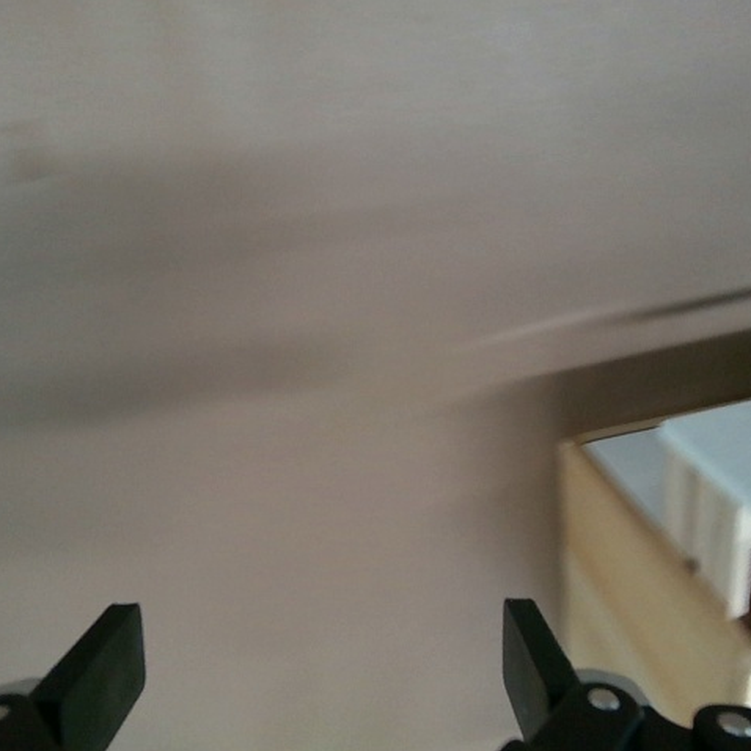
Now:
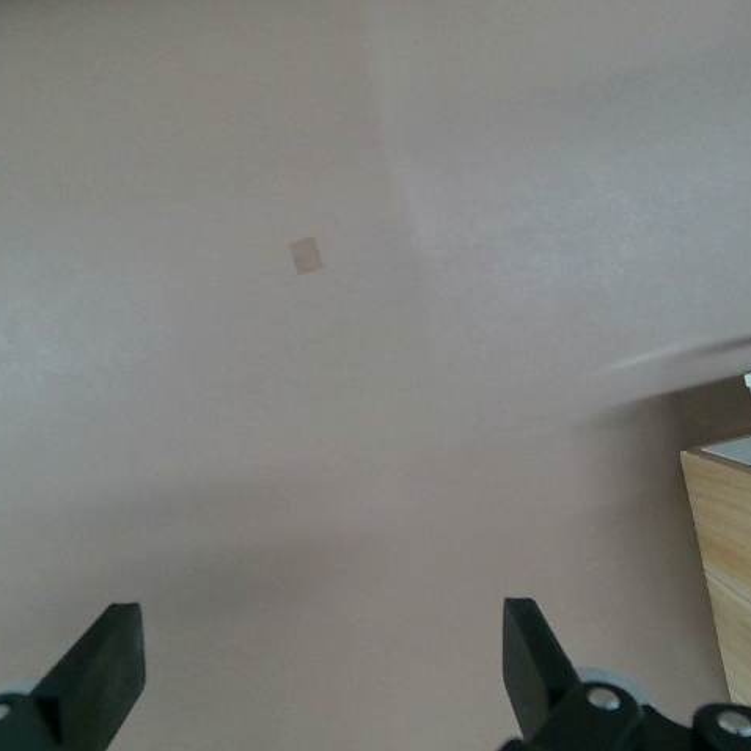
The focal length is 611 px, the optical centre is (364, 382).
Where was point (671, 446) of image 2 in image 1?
[554, 431]
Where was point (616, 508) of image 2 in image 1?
[479, 496]
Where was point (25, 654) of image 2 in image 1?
out of view
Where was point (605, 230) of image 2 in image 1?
[516, 142]
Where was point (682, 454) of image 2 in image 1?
[565, 445]
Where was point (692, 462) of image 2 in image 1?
[575, 462]
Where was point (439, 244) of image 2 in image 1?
[258, 148]
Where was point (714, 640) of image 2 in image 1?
[560, 612]
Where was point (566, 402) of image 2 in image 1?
[432, 381]
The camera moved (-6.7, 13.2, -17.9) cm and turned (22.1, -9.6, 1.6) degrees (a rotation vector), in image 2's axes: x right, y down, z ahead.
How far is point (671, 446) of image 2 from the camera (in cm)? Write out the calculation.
In image 1: (554, 431)
Lens distortion: small
Without the rotation = (554, 431) rotated by (-22.1, 9.6, -1.6) degrees = (711, 696)
Parallax in y = 696 - 446 = 250 px
Pixels from centre = 696 - 382 = 314 px
Depth = (focal length * move down - pixels from centre * move ahead) / parallax = (611 * 13.2 - 314 * (-17.9)) / 250 = (8065.2 - (-5620.6)) / 250 = 13685.8 / 250 = 54.7 cm
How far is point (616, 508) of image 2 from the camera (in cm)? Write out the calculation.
In image 1: (479, 496)
Lens distortion: small
Without the rotation = (479, 496) rotated by (-22.1, 9.6, -1.6) degrees = (629, 783)
Parallax in y = 783 - 508 = 275 px
Pixels from centre = 783 - 382 = 401 px
Depth = (focal length * move down - pixels from centre * move ahead) / parallax = (611 * 13.2 - 401 * (-17.9)) / 275 = (8065.2 - (-7177.9)) / 275 = 15243.1 / 275 = 55.4 cm
